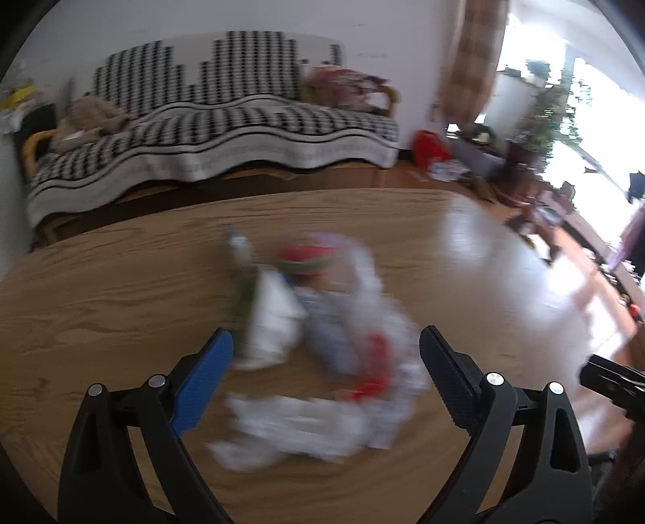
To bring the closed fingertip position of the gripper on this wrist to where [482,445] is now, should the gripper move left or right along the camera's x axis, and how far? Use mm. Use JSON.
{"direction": "right", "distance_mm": 40}

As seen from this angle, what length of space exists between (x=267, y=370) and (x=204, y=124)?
836mm

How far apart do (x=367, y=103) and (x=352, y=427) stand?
1291 mm

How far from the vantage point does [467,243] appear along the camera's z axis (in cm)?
39.6

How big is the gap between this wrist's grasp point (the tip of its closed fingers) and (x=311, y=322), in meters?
0.08

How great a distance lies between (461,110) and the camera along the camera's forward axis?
1.71 m

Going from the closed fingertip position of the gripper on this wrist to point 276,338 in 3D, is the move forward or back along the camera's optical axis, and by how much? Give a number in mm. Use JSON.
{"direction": "forward", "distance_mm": 44}

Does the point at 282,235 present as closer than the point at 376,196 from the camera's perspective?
Yes

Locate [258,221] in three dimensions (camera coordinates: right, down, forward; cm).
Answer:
(-9.6, -6.0, 35.6)

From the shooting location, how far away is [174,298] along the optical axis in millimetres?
237

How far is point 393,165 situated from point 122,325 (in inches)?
83.18

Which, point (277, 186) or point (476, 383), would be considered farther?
point (277, 186)

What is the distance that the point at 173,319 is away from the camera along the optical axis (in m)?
0.22

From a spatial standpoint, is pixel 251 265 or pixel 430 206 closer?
pixel 251 265

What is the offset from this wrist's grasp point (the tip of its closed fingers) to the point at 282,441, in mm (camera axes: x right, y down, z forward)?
(-27, 87, 3)

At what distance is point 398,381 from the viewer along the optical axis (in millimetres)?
186

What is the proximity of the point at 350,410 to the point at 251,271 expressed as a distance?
191mm

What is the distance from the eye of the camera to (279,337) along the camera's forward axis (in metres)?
0.18

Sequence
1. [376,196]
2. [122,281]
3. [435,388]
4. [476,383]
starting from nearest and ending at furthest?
1. [476,383]
2. [435,388]
3. [122,281]
4. [376,196]

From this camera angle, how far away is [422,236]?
385 mm

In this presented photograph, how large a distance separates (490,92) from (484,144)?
0.67 m

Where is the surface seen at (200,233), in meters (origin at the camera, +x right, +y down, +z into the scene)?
(-0.174, -0.039, 0.319)

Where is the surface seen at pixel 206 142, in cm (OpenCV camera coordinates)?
(-38.7, -39.3, 68.3)

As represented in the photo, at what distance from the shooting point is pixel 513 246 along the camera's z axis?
0.43 metres

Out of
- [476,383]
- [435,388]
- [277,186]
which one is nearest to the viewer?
[476,383]

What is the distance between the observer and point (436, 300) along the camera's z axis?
0.29 metres

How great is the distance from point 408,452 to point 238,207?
393 millimetres
